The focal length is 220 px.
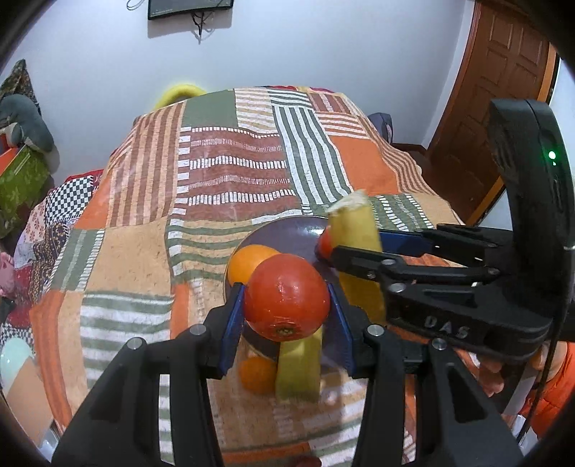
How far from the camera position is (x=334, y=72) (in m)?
1.069

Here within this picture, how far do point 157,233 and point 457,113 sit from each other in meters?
2.238

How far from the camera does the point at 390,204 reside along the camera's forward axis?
34.5 cm

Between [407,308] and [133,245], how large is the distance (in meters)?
0.318

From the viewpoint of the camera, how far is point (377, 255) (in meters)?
0.122

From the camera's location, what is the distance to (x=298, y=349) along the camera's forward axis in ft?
0.526

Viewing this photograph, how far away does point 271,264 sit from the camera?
107 millimetres

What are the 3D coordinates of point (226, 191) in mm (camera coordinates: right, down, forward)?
(-94, -61, 323)

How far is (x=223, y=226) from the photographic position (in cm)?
30.1

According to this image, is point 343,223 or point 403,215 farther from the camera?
point 403,215

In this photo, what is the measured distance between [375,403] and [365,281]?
11.2cm

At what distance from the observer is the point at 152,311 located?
0.665 ft

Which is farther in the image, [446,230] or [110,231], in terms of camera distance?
[110,231]

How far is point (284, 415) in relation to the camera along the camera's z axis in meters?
0.149

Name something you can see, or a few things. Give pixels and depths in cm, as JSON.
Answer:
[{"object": "quilt-covered bed", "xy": [230, 168], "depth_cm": 33.6}, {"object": "dark plate", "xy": [284, 233], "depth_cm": 27.9}]

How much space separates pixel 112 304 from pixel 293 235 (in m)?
0.240

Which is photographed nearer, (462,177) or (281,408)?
(281,408)

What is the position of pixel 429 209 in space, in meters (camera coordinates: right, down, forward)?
(0.270, -0.042, 0.358)
